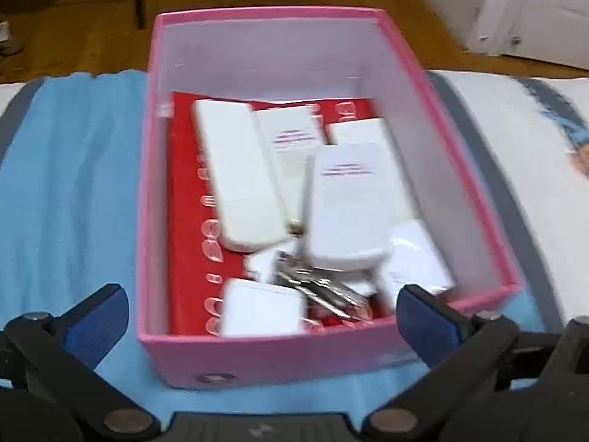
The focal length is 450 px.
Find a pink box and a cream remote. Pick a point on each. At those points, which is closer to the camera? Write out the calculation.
Pink box: at (277, 54), depth ≈ 40.7 cm
Cream remote: at (240, 174), depth ≈ 34.8 cm
Depths: 34.8 < 40.7
Answer: cream remote
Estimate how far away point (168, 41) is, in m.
0.376
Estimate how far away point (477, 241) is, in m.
0.263
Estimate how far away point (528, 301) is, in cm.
31.6
